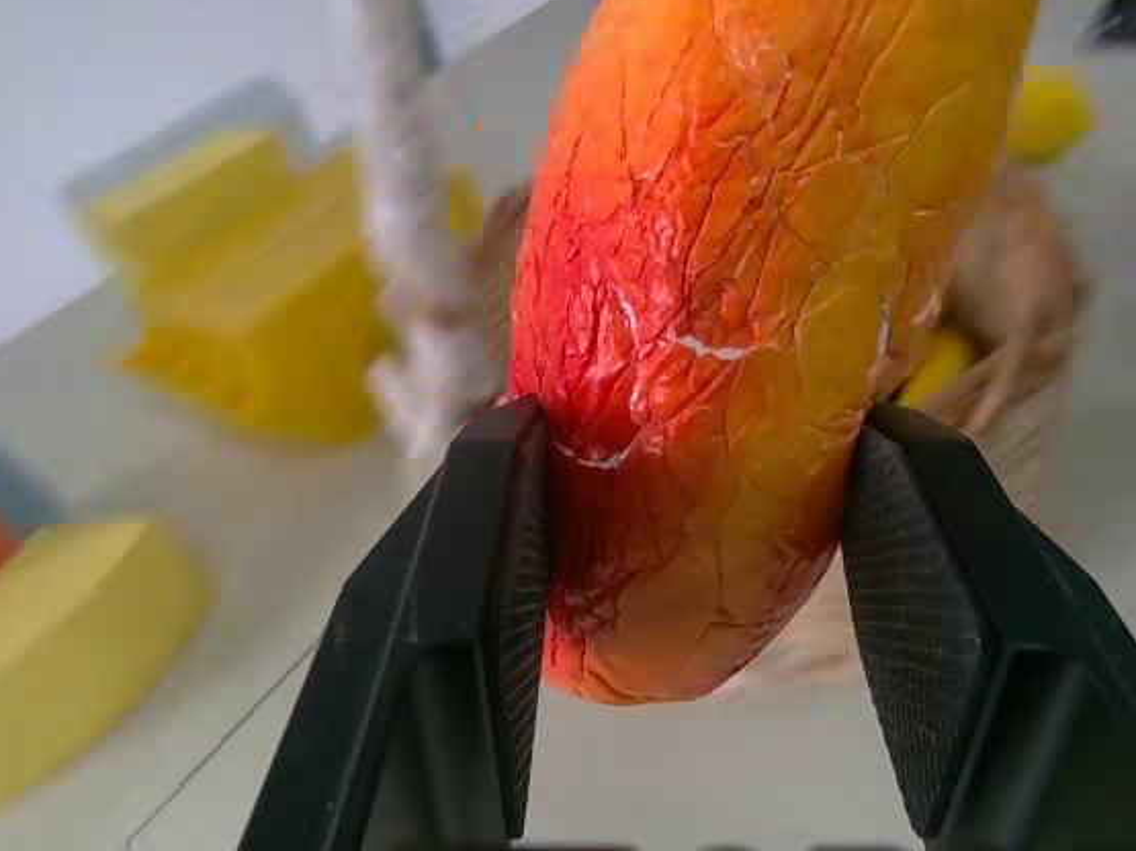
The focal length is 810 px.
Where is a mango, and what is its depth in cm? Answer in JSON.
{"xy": [748, 260], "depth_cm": 7.6}
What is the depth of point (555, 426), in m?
0.087
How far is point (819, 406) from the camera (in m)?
0.079
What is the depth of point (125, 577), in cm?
29.0
